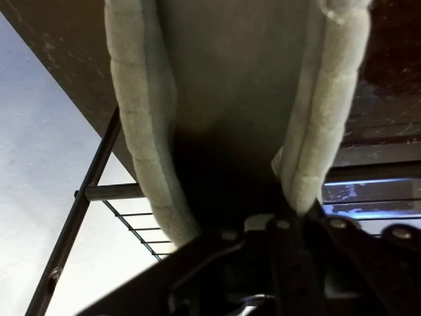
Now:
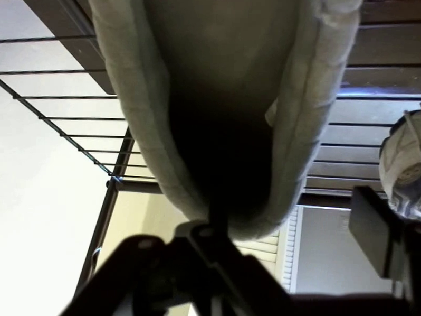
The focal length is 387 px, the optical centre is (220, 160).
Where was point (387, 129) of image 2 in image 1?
hidden
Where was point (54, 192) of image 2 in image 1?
hidden
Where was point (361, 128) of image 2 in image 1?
hidden
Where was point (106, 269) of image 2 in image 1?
on the gripper
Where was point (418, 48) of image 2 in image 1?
[410, 185]
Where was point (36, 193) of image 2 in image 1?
hidden
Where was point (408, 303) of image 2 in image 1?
on the gripper
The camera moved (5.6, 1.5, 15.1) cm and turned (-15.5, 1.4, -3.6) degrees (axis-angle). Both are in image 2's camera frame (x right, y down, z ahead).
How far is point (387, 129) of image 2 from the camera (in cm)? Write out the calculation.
Same point in image 1: hidden, so can't triangulate
Depth ≈ 52.9 cm
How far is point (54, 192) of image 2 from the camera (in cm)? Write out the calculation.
Same point in image 1: hidden, so can't triangulate
Depth ≈ 85.5 cm
